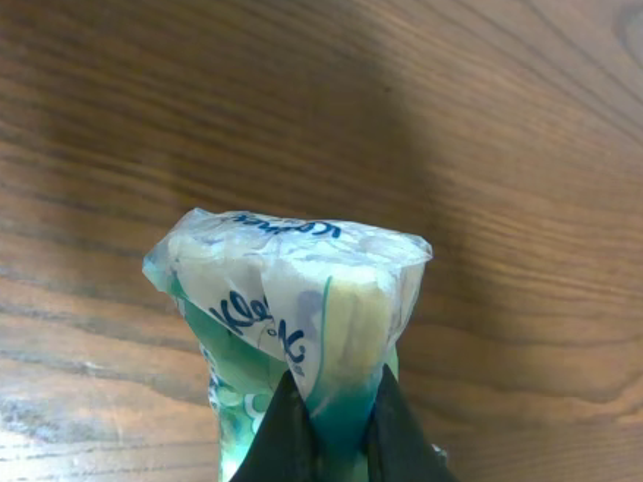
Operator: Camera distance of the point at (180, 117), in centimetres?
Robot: Roughly 16.8 cm.
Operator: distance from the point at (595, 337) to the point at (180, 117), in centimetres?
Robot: I get 28.2 cm.
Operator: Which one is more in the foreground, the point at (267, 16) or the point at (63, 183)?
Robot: The point at (63, 183) is nearer.
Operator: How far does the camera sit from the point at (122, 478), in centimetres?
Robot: It's 16.2 cm away.
